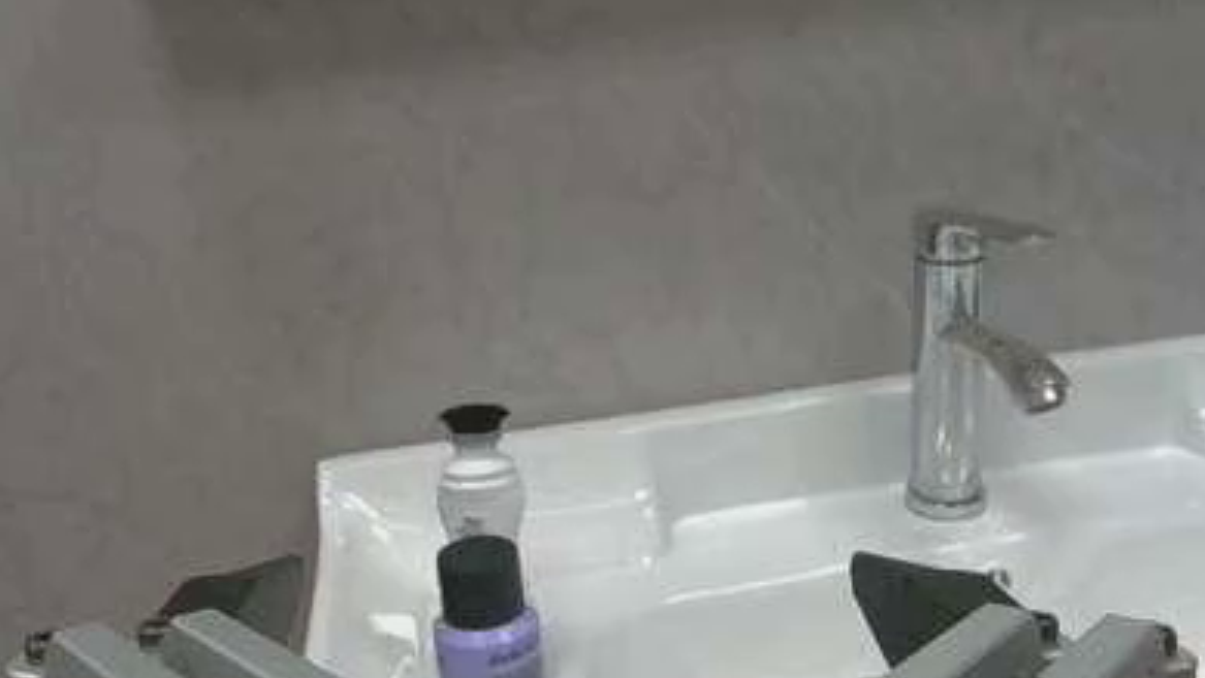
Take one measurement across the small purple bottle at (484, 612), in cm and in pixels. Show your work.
Physical span ≈ 3.9 cm
Edges: (441, 612), (534, 612)
Apparent span = 534 − 441 = 93 px
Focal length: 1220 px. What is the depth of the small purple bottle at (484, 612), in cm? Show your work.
Depth = focal length × physical span / apparent span = 1220 × 3.9 / 93 = 51.2 cm
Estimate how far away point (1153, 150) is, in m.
0.823
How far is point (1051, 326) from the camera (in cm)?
84.1
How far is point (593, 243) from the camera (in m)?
0.794
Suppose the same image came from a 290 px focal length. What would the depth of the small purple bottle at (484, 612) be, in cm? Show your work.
Depth = focal length × physical span / apparent span = 290 × 3.9 / 93 = 12.2 cm
